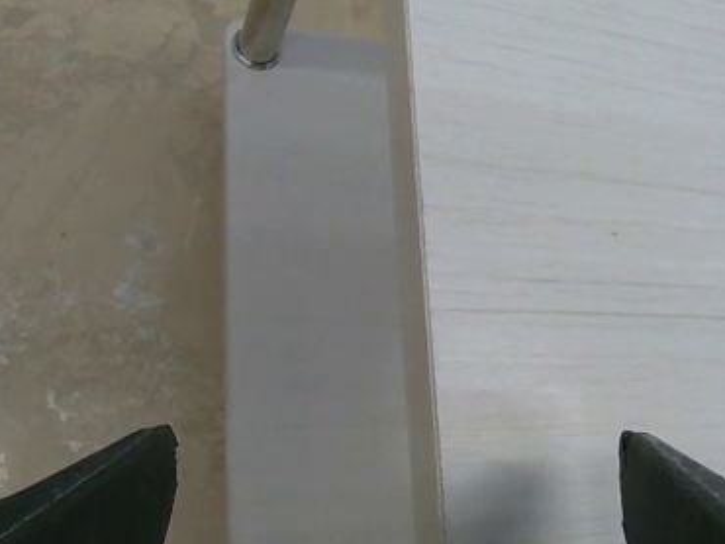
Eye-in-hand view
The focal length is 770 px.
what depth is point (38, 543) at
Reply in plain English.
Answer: Point (38, 543) sits 9.7 centimetres from the camera.
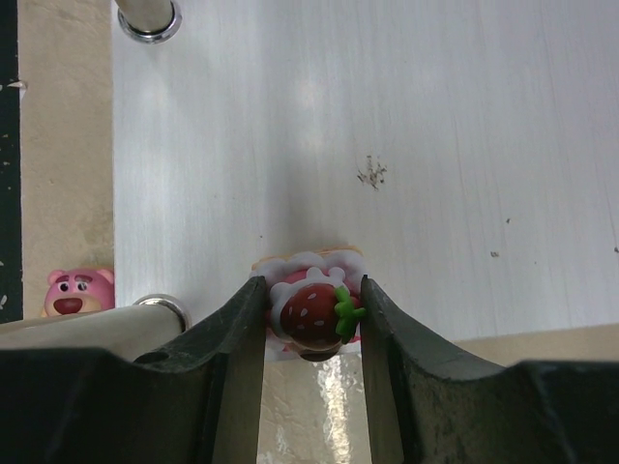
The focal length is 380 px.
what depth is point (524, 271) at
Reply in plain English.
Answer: Point (524, 271) sits 20.6 centimetres from the camera.
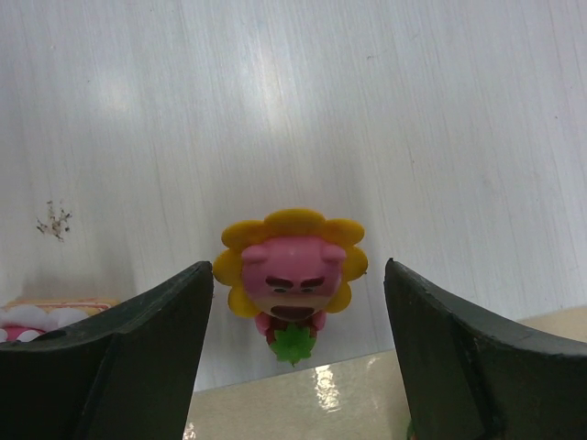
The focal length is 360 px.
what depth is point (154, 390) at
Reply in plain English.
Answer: Point (154, 390) sits 9.1 centimetres from the camera.
